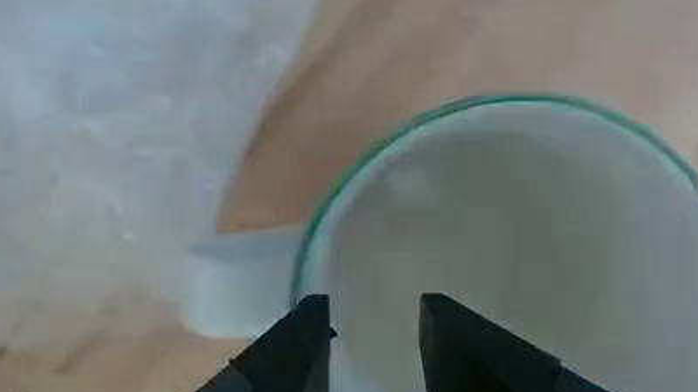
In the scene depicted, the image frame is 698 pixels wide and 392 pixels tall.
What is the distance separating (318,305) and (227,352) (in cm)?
12.8

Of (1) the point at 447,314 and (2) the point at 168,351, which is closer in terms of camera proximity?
(1) the point at 447,314

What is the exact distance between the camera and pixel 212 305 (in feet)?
0.683

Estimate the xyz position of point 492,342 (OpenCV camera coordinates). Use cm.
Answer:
(2.0, 2.1, 8.0)

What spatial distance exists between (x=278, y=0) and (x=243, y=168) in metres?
0.060

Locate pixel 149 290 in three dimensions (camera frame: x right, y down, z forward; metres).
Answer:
(-0.074, 0.035, 0.203)

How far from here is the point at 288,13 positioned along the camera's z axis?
7.86 inches

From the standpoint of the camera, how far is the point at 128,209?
20.0 centimetres

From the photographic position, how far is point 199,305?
0.679ft

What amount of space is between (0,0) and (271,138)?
10.4 centimetres

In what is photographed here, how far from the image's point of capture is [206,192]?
0.202m

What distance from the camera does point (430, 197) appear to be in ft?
0.667

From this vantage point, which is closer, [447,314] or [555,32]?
[447,314]

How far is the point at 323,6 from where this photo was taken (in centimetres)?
20.1

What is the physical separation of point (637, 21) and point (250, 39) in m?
0.141

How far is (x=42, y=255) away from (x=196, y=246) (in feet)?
0.186

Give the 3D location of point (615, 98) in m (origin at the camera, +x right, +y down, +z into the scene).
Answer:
(0.098, -0.036, 0.218)

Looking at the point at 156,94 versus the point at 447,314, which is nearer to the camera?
the point at 447,314

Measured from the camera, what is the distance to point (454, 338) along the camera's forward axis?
0.084 meters

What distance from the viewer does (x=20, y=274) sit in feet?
0.649

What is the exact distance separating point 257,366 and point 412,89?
0.154 meters
